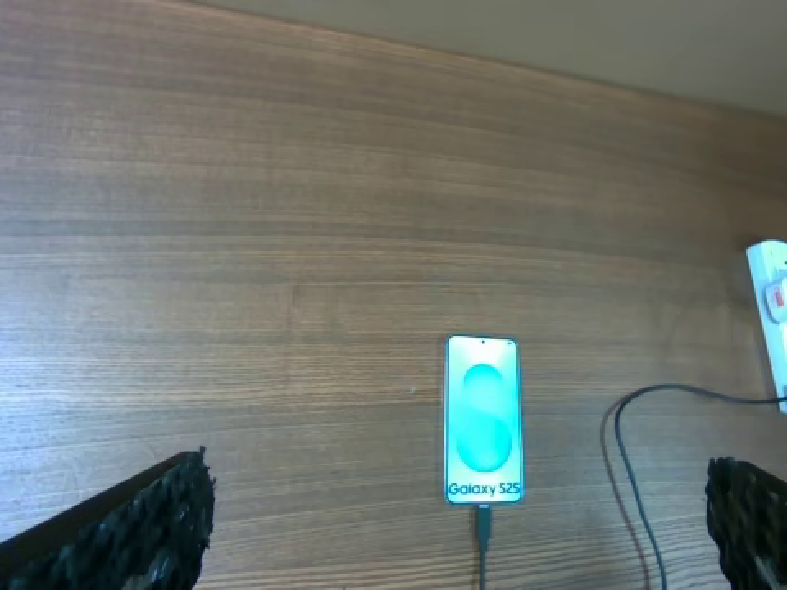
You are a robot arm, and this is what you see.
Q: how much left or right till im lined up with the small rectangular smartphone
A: Right by 1 cm
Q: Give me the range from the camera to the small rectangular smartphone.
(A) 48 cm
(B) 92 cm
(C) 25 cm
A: (A)
